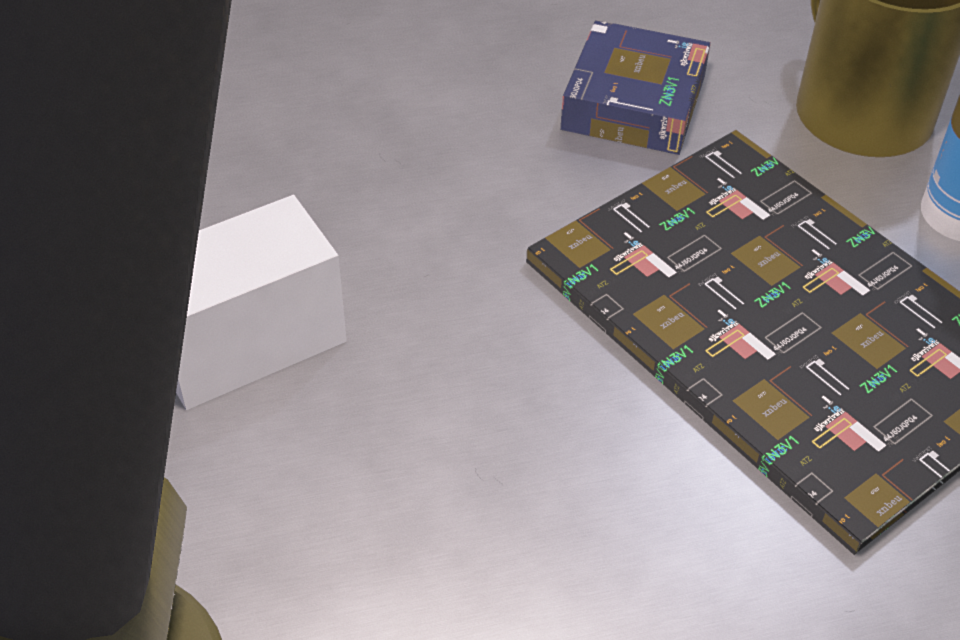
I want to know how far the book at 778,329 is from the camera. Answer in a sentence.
It's roughly 71.2 centimetres from the lens.
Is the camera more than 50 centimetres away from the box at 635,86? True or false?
true
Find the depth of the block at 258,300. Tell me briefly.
65.9 centimetres.
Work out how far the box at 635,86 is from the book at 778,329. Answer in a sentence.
I get 19.5 centimetres.
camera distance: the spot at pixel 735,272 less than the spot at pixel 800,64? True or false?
true
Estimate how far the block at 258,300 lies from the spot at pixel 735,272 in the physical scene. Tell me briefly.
Looks like 26.4 centimetres.
